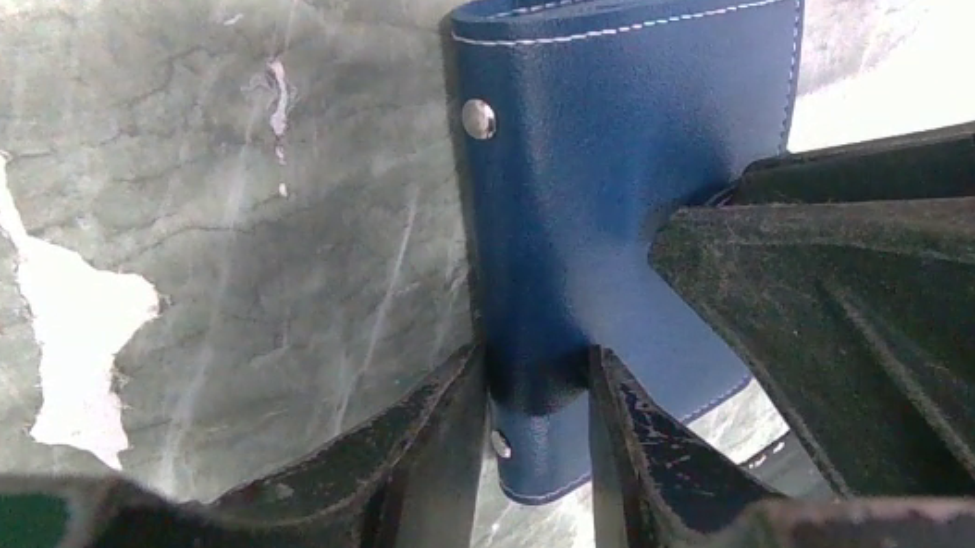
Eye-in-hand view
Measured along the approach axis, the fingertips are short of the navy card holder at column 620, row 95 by 0.8 inches.
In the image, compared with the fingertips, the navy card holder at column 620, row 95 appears higher.
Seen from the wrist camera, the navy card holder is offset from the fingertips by 0.3 inches right.
